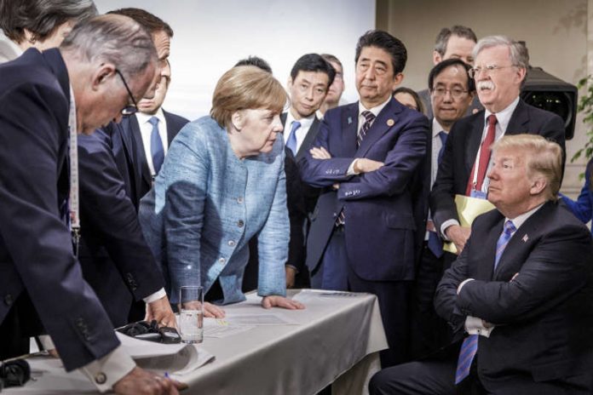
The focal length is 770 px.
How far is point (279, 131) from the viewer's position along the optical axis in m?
2.47

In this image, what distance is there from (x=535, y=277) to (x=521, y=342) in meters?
0.21

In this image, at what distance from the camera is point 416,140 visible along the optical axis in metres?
3.38

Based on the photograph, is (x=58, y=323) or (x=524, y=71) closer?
(x=58, y=323)

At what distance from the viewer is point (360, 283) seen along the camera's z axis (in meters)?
3.29

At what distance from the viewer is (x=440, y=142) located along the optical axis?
12.1 ft

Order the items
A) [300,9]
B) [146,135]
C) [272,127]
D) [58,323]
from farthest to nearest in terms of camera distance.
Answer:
[300,9] → [146,135] → [272,127] → [58,323]

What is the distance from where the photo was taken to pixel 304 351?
7.23 feet

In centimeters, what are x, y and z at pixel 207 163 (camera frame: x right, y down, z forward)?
(-27, -11, 238)

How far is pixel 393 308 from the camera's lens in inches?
130

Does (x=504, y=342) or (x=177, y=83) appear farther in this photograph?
(x=177, y=83)

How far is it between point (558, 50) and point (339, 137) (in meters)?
3.78

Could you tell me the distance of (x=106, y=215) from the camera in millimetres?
1902

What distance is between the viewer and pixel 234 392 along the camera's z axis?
5.81ft

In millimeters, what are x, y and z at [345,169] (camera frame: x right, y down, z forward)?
(208, -117, 3270)

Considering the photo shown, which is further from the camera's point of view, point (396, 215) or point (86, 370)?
point (396, 215)

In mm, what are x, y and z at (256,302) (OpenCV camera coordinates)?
(-133, 353, 2592)

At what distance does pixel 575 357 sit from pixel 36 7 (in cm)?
184

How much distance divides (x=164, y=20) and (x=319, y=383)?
1881mm

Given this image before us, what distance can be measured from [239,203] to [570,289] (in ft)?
3.51

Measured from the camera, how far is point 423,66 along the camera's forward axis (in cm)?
708

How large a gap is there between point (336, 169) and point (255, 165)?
814mm

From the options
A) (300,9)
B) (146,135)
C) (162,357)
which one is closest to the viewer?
(162,357)
